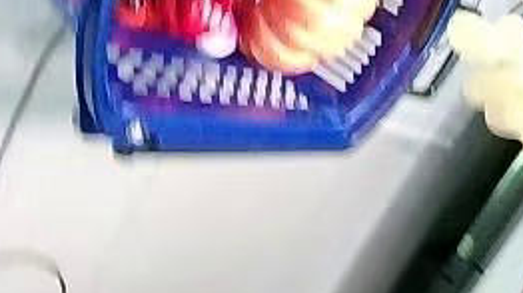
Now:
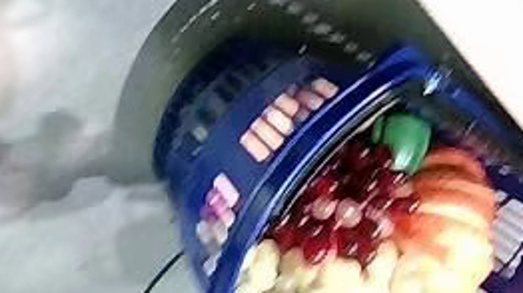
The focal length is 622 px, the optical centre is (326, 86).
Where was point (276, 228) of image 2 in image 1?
out of view
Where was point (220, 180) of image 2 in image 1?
out of view
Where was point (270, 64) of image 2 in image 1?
out of view
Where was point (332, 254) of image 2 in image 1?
[212, 0]
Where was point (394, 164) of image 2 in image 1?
out of view
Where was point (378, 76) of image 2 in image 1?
out of view
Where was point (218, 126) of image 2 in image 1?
out of view
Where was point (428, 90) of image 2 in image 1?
out of view
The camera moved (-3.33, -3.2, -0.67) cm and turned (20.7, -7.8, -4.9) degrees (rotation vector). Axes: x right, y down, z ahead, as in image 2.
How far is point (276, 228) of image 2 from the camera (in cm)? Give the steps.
Same point in image 1: out of view, so can't triangulate
Estimated depth ≈ 58.9 cm
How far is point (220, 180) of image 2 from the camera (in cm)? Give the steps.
Same point in image 1: out of view, so can't triangulate
Estimated depth ≈ 52.9 cm
